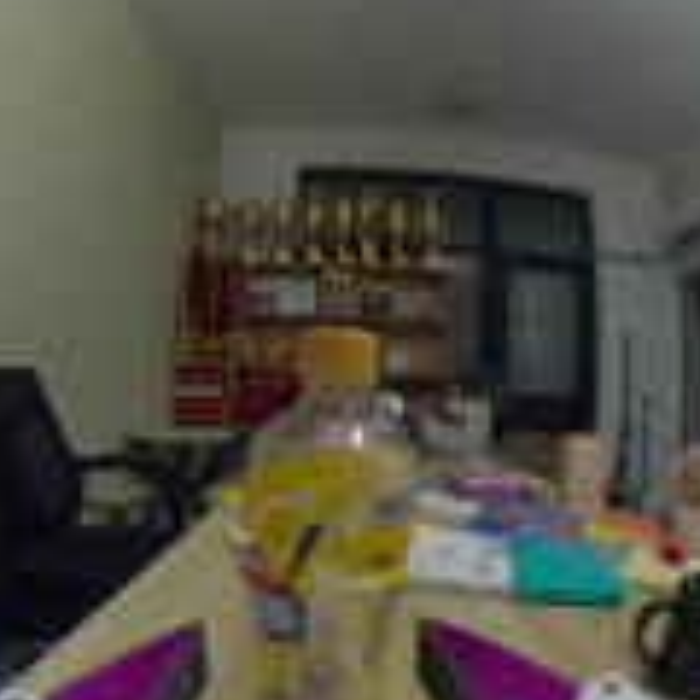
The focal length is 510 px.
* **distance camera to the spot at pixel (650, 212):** 12 feet
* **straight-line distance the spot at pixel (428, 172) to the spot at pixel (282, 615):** 12 feet
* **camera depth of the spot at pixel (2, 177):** 5 feet
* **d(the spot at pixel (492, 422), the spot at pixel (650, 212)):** 7 feet
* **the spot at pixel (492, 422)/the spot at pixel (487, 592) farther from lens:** the spot at pixel (492, 422)
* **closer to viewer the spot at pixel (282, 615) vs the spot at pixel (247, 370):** the spot at pixel (282, 615)
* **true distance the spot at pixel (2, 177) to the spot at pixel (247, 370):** 7 feet
